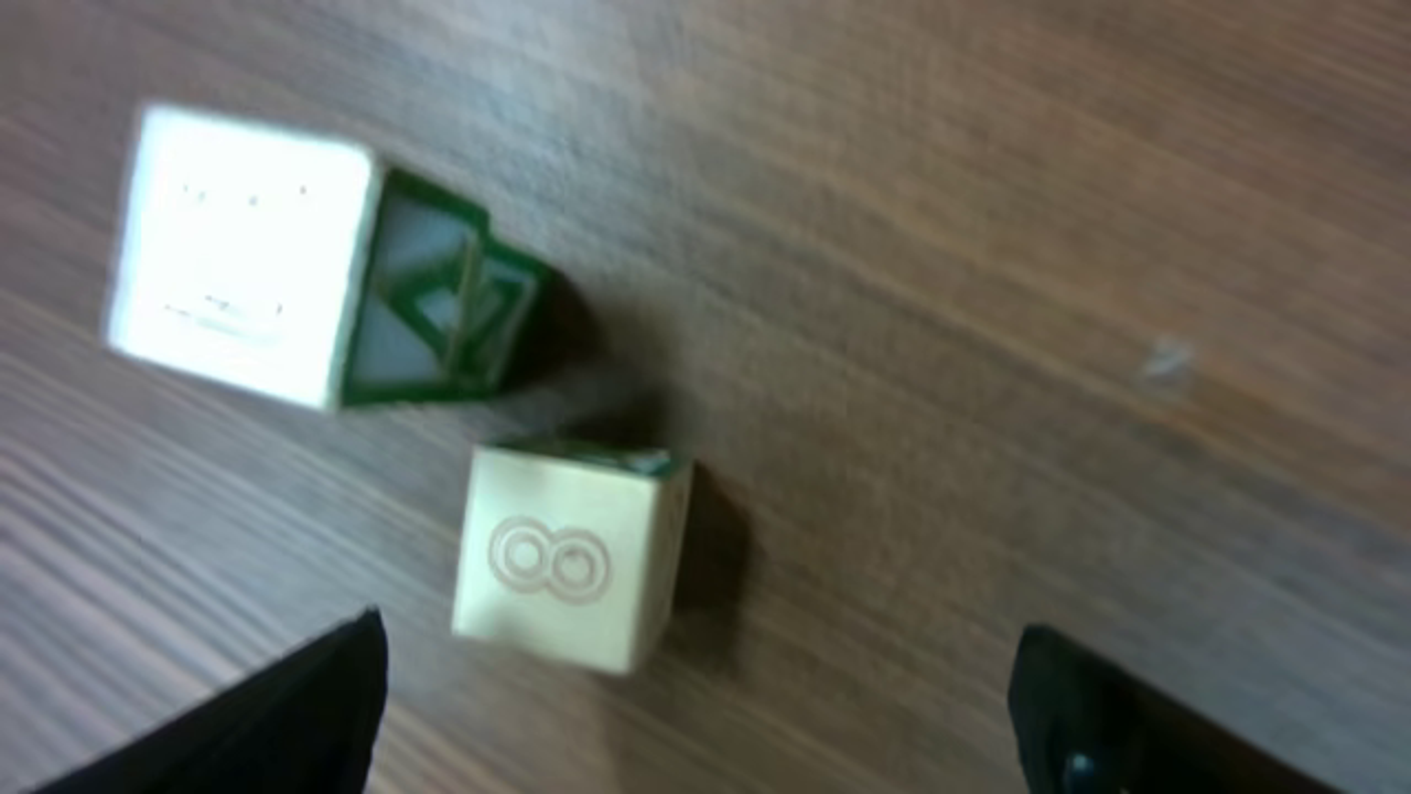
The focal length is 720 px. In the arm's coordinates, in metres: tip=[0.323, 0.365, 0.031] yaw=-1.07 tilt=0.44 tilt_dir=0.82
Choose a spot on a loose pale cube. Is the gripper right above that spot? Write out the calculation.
Loose pale cube: pixel (569, 550)
Where the gripper would land: (730, 576)
Offset right in the picture ≈ -0.020 m
Offset up in the picture ≈ 0.012 m
Picture right, in the arm's axes = (cos(yaw), sin(yaw)) = (cos(-1.07), sin(-1.07)) = (0.480, -0.877)
Picture up, in the arm's axes = (-sin(yaw), cos(yaw)) = (0.877, 0.480)
Move = offset right · picture right + offset up · picture up = -0.020 · (0.480, -0.877) + 0.012 · (0.877, 0.480) = (0.001, 0.023) m
Goal = tip + move = (0.323, 0.365) + (0.001, 0.023) = (0.324, 0.388) m
Distance to move = √(0.001² + 0.023²) = 0.023 m
Lined up (within 0.02 m)? 0.023 ≥ 0.02, so no
